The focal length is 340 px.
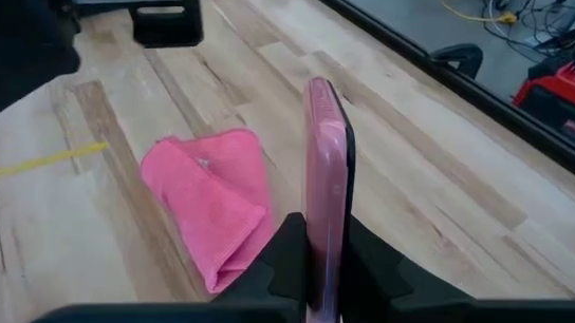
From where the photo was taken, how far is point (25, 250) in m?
0.297

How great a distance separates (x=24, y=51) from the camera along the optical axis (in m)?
0.131

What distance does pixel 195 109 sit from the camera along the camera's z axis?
431mm

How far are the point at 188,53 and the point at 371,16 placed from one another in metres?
0.307

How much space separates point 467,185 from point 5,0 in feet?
1.269

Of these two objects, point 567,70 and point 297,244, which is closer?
point 297,244

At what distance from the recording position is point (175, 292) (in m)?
0.277

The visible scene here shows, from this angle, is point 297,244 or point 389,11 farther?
point 389,11

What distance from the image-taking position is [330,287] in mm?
77

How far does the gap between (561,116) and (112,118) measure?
171.9 cm

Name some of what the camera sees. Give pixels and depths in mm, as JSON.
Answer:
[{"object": "thin yellow straw", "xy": [26, 163], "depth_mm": 364}, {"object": "microfiber cloth", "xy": [212, 202], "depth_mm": 295}]

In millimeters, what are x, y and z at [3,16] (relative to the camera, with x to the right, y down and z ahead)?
(-98, -50, 119)

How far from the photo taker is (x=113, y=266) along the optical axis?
290 mm

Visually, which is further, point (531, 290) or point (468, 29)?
point (468, 29)

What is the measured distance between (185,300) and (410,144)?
0.293 metres

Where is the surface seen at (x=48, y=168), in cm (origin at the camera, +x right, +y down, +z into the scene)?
(-25.5, 0.7, 36.1)

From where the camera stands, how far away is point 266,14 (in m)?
0.607

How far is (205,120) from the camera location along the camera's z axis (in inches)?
16.41
